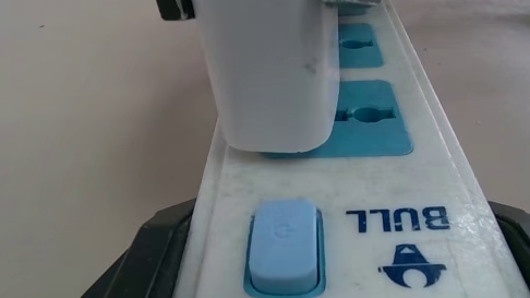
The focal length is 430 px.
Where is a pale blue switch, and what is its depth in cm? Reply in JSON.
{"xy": [284, 255], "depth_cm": 6.7}
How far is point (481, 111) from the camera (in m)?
0.160
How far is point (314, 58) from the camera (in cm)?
7.4
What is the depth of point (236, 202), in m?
0.080
